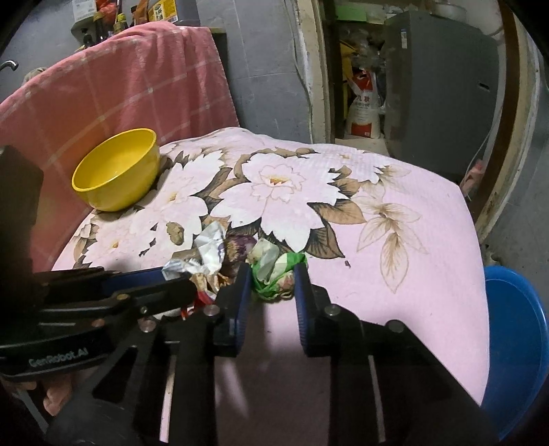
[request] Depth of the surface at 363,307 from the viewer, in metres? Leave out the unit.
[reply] 0.102
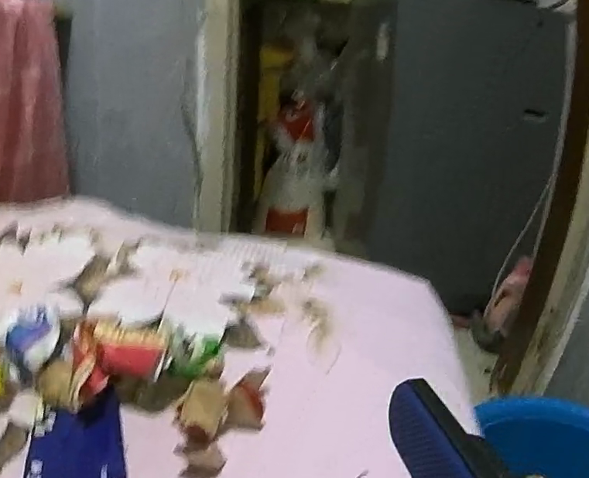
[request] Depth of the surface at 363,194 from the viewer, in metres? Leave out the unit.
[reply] 1.291
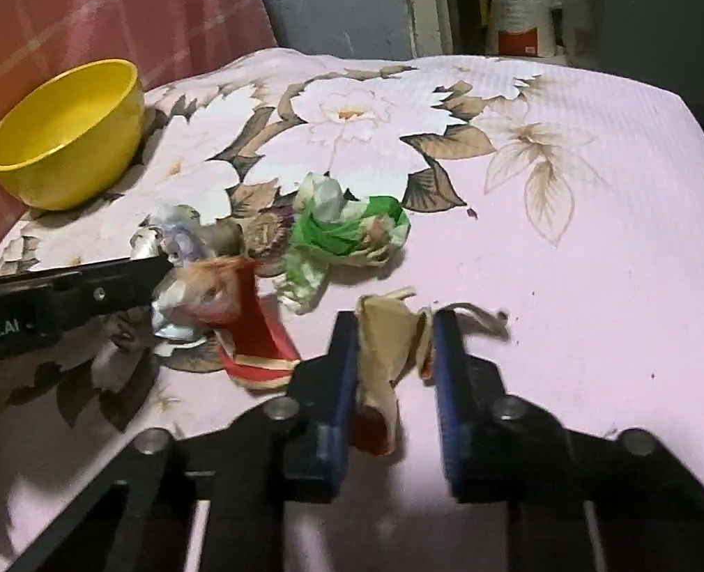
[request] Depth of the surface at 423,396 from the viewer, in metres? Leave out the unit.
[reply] 0.125
